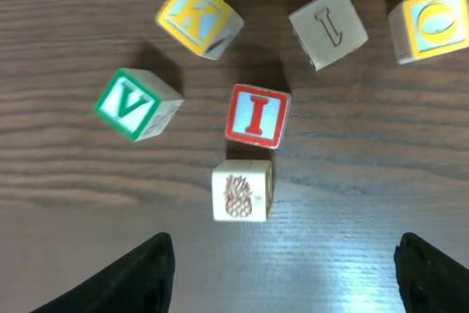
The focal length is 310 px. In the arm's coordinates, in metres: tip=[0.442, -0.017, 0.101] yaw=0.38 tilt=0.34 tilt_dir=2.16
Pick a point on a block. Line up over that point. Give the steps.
Block: pixel (328, 27)
Spot straight below the gripper: (292, 172)
Gap right in the image ≈ 0.018 m
Gap up in the image ≈ 0.082 m
Image right, in the arm's axes = (cos(yaw), sin(yaw)) = (cos(0.38), sin(0.38)) = (0.929, 0.371)
Image up, in the arm's axes = (-sin(yaw), cos(yaw)) = (-0.371, 0.929)
Move = gap right × image right + gap up × image up = 0.018 × (0.929, 0.371) + 0.082 × (-0.371, 0.929) = (-0.014, 0.083) m
Goal = tip + move = (0.442, -0.017) + (-0.014, 0.083) = (0.428, 0.066) m
Distance to move = √((-0.014)² + 0.083²) = 0.084 m
Lined up already (within 0.02 m)? 0.084 ≥ 0.02, so no
